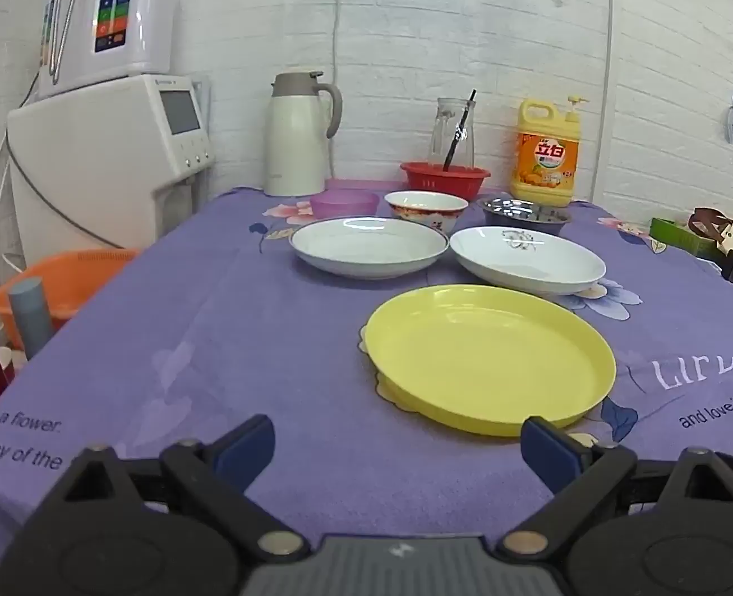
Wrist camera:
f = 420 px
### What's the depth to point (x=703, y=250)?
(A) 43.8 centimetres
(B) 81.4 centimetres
B

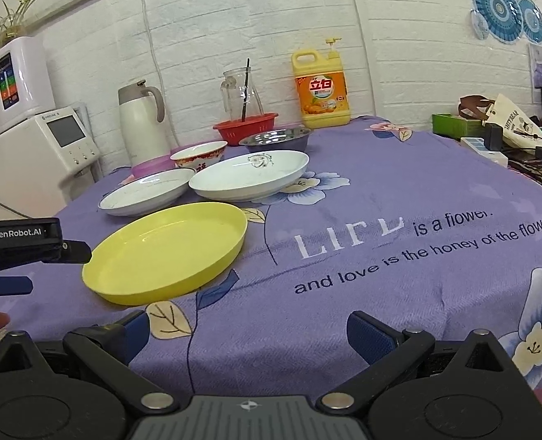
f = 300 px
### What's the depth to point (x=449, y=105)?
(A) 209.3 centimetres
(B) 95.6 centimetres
B

